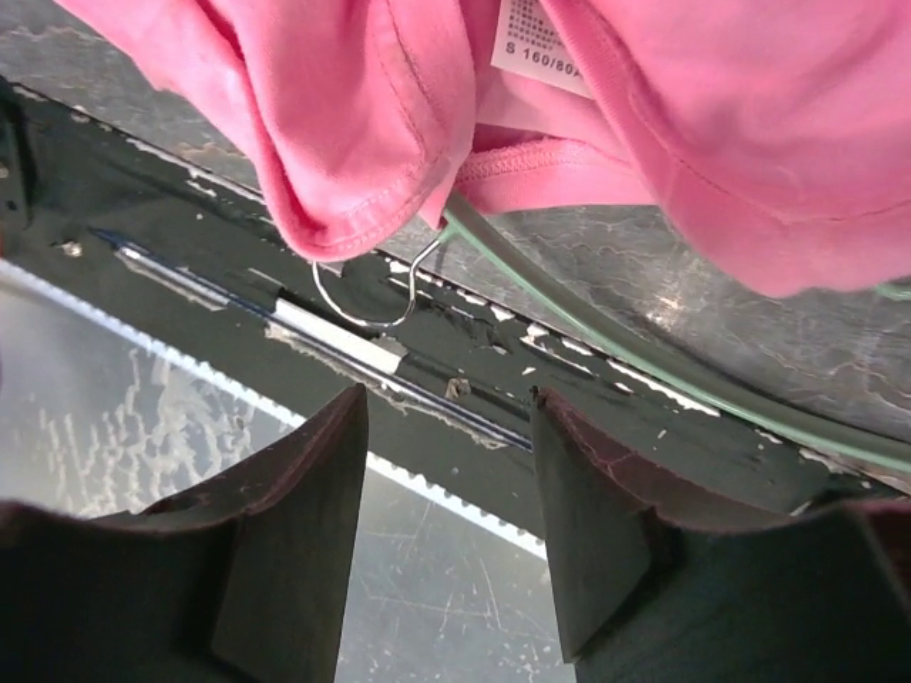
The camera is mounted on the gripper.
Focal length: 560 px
Would you need to slide right to line up with the pink fabric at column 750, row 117?
Options: Yes | No
Yes
Q: lateral offset of the small white label from the end effector's fingertips.
Options: right by 0.9 inches | left by 0.9 inches
right by 0.9 inches
What is the forward (approach-axis) distance from the jaw tips to the metal hook at column 429, row 249?
Options: 2.4 inches | 3.8 inches
3.8 inches
How far to the left or right of where the gripper is pointing is the metal hook at column 429, row 249?
Left by 0.3 inches.
